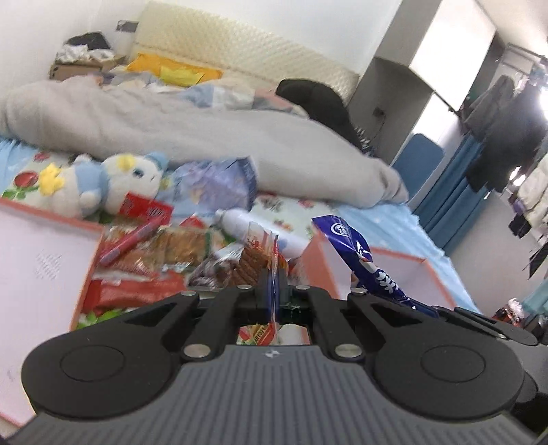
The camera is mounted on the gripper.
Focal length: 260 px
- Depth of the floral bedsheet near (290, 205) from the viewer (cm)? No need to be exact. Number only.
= 72
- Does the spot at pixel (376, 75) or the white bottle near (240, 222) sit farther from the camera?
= spot at pixel (376, 75)
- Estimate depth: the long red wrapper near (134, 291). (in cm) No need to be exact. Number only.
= 32
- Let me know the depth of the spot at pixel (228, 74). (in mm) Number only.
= 1674
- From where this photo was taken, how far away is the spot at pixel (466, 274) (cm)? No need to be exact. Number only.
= 190
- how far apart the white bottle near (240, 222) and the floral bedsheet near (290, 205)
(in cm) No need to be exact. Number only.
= 25
